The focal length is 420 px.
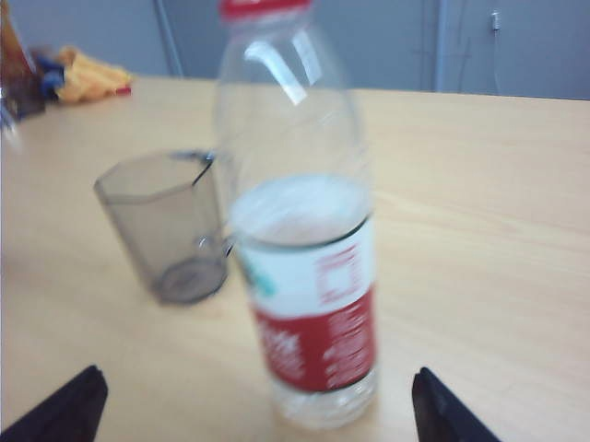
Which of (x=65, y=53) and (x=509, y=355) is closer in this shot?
(x=509, y=355)

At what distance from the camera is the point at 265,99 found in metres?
0.152

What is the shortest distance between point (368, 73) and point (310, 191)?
1974 millimetres

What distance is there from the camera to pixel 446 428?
0.260 ft

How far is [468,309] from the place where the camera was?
0.960ft

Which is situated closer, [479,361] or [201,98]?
[479,361]

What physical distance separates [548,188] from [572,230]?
76mm

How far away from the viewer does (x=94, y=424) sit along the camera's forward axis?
3.55 inches

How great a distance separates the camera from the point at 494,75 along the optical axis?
1708mm

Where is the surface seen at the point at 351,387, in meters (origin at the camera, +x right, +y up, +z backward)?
(0.026, -0.086, -0.215)

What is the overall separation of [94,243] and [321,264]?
0.329 metres

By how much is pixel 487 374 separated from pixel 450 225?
6.32 inches

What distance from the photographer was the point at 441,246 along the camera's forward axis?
357mm

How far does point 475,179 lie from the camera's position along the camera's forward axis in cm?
44.8

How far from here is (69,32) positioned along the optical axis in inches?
76.69

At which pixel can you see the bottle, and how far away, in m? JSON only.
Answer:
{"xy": [299, 230], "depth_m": 0.163}

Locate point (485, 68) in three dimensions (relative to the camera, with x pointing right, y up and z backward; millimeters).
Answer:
(752, 615, -1713)

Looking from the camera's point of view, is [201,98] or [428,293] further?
[201,98]

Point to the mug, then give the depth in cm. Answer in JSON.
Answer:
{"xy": [171, 225], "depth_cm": 28.3}
